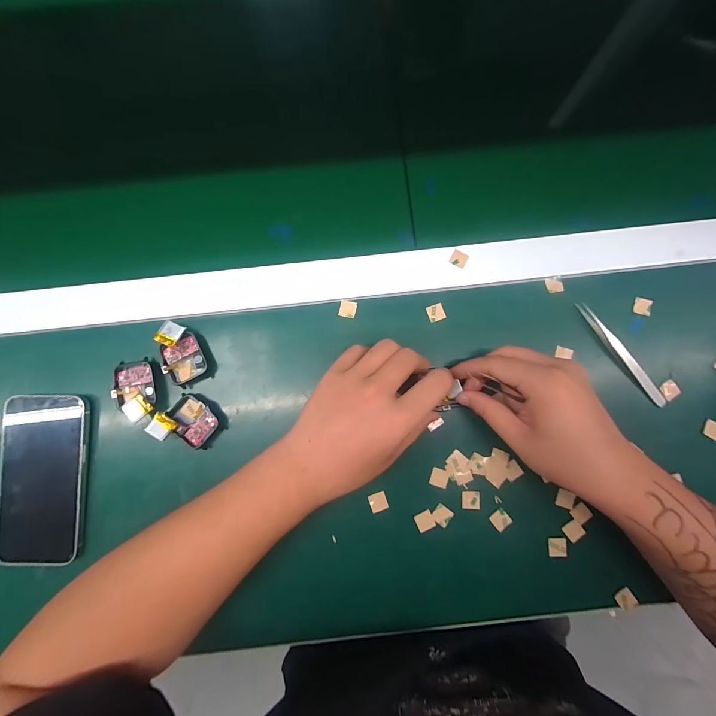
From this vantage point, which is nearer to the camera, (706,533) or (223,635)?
(706,533)

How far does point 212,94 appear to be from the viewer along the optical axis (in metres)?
0.83

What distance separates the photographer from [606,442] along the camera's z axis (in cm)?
22.9

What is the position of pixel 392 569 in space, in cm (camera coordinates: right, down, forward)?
(3.0, 18.5, 29.1)

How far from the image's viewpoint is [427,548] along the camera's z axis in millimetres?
296

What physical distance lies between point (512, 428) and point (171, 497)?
11.59 inches

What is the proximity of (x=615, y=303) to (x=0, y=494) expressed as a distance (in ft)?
2.11

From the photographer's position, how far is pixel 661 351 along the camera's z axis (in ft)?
1.03

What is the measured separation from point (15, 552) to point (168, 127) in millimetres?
942

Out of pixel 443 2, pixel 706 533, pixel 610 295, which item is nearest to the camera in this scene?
pixel 706 533

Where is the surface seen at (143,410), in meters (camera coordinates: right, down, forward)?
(-0.186, 0.046, 0.288)

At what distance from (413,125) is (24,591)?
1154 mm

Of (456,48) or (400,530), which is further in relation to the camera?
(456,48)

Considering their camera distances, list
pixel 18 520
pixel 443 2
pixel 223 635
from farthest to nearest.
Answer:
pixel 443 2, pixel 18 520, pixel 223 635

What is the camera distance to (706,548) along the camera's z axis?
0.22m

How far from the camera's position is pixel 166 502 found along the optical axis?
0.29m

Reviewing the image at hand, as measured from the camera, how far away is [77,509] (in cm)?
28.9

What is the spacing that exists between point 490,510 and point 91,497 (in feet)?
1.18

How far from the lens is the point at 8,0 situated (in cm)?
63.4

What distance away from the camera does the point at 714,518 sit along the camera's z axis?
23.0cm

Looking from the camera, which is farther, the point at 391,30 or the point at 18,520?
the point at 391,30

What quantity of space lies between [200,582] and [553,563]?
0.962ft

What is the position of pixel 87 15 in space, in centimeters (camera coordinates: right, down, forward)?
(-54.4, -68.7, 66.8)
